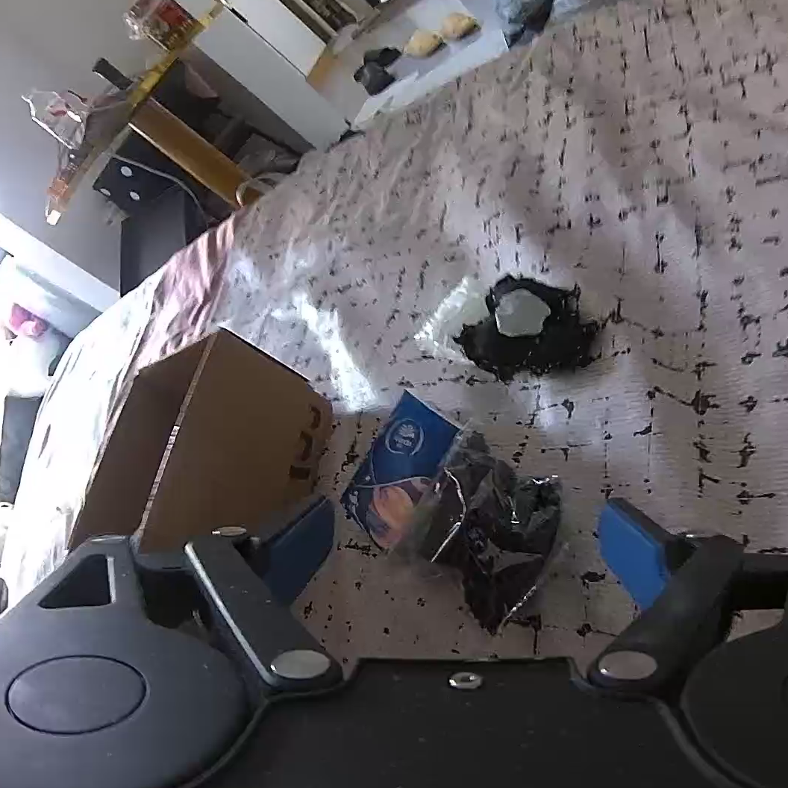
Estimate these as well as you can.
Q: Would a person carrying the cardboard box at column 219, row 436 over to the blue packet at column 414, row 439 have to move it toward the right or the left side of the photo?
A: Right.
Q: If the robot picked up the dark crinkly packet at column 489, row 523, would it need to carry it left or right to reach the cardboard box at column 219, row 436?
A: Left.
